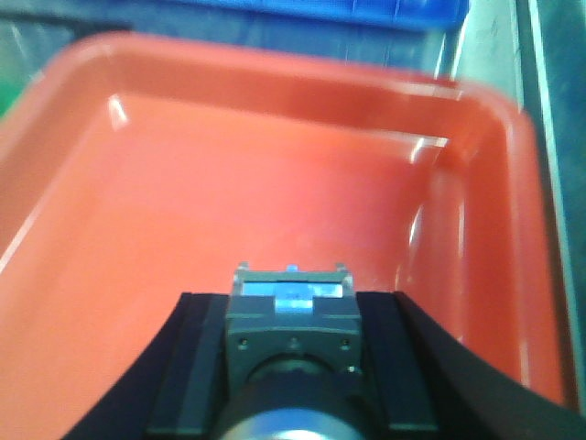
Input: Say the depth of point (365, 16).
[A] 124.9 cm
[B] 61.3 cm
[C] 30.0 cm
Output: C
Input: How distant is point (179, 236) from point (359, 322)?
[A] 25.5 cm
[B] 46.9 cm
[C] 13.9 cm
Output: C
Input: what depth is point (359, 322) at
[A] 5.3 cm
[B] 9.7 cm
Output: B
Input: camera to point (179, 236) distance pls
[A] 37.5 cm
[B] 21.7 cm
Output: B
